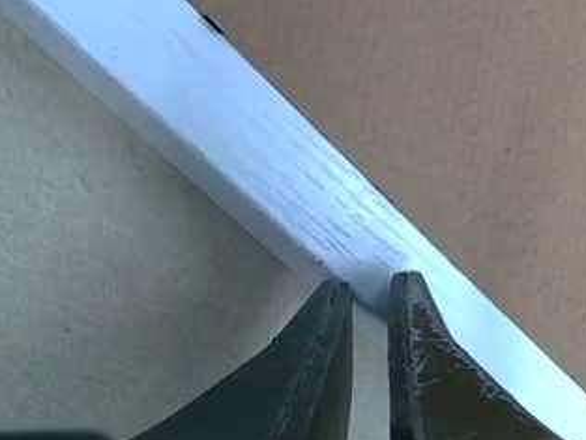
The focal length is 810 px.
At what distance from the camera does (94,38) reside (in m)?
0.132

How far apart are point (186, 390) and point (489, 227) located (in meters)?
0.069

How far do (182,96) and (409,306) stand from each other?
52 millimetres

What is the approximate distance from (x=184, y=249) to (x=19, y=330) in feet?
0.105

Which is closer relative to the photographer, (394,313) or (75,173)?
(394,313)

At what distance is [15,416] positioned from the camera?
0.506 feet

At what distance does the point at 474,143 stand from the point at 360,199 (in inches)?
1.19

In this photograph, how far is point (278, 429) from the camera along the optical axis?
0.081 metres

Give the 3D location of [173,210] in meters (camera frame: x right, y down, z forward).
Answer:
(-0.022, -0.002, 0.161)

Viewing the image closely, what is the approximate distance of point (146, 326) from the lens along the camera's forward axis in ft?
0.529

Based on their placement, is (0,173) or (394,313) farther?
(0,173)

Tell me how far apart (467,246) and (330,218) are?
0.033 metres

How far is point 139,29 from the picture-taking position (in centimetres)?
13.4

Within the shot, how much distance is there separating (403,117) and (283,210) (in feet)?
0.104

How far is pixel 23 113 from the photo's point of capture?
151 mm

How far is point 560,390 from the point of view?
171 millimetres

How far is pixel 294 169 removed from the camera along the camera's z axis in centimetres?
14.6

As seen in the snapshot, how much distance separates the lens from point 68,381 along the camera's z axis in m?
0.157

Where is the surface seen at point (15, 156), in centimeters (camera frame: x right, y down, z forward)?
(-4.8, -1.2, 15.1)

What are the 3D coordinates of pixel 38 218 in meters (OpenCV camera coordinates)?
(-0.045, -0.001, 0.153)
